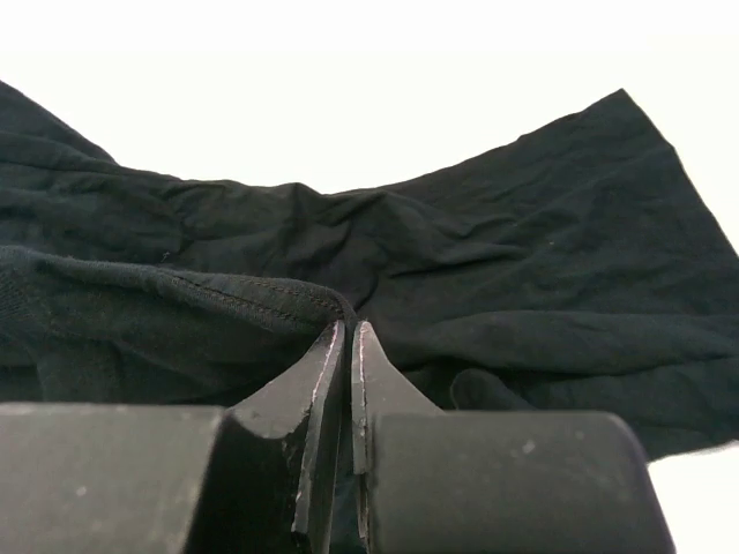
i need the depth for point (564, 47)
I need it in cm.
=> Approximately 48.7 cm.
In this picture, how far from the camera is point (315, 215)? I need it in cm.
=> Approximately 40.4 cm.
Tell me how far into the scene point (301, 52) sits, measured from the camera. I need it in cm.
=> Approximately 73.0 cm.
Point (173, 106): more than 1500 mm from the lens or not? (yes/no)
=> No.
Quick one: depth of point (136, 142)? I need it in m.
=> Approximately 0.709 m.
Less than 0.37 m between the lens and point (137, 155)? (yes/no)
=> No.
